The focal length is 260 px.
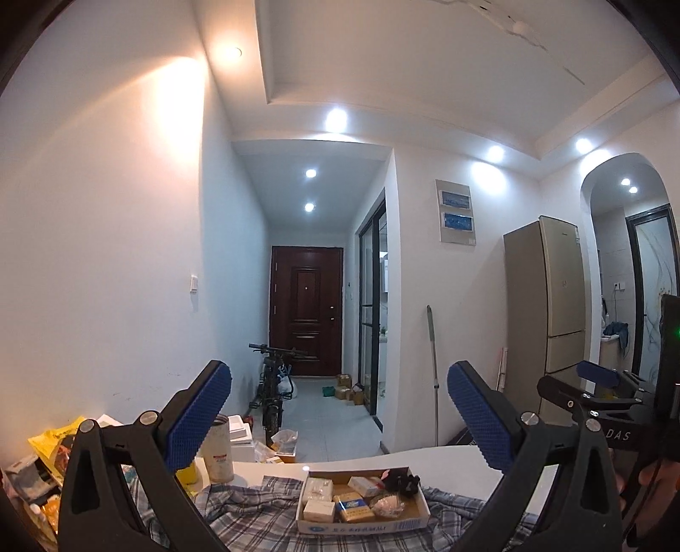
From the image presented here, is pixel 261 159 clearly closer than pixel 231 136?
No

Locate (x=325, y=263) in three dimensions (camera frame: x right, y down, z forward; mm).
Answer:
(-241, -390, 4443)

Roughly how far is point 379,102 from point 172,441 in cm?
195.6

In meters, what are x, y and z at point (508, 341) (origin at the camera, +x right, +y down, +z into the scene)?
(1.349, 0.435, 1.741)

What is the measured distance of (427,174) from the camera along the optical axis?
1.825 m

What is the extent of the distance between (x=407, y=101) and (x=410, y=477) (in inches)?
81.42

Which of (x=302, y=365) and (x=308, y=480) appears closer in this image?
(x=308, y=480)

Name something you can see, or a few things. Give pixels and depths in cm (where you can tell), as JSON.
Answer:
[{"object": "tall beige refrigerator", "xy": [553, 306], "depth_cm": 130.9}, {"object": "pale cylindrical container", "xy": [218, 450], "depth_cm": 45.1}, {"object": "bicycle", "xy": [272, 391]}, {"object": "dark wooden door", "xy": [305, 310], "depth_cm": 432.7}]

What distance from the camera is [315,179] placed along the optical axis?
8.448 ft

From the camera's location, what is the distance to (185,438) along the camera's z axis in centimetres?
6.6

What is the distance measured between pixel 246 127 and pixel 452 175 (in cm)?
167.3

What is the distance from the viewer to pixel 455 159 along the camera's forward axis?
187.6cm

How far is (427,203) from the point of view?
1795 millimetres

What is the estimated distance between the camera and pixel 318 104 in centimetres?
143.3

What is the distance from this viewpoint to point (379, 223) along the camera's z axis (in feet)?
9.156

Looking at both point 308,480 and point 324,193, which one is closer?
point 308,480

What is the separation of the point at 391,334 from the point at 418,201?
3.254 feet

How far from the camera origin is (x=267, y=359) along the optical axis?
8.240 ft
